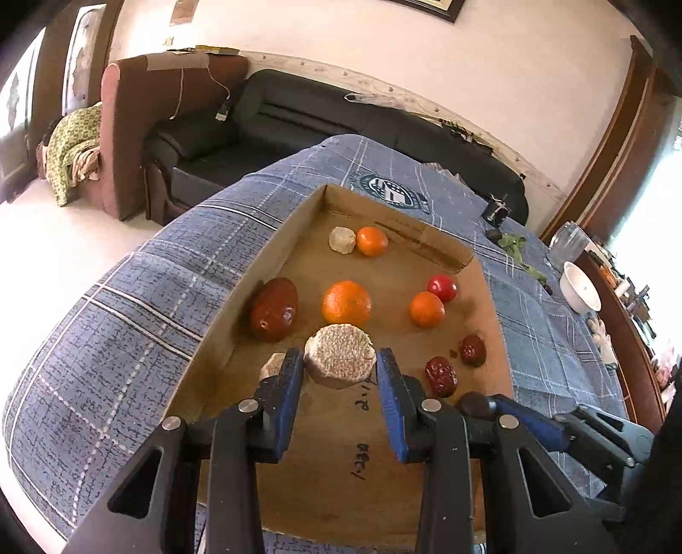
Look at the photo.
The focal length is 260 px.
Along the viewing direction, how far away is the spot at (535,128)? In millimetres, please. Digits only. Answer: 1055
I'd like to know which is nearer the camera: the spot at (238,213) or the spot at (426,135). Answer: spot at (238,213)
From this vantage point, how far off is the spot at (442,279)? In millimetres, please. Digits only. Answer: 244
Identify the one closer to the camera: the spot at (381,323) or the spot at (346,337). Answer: spot at (346,337)
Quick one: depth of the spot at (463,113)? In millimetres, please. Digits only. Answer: 1172
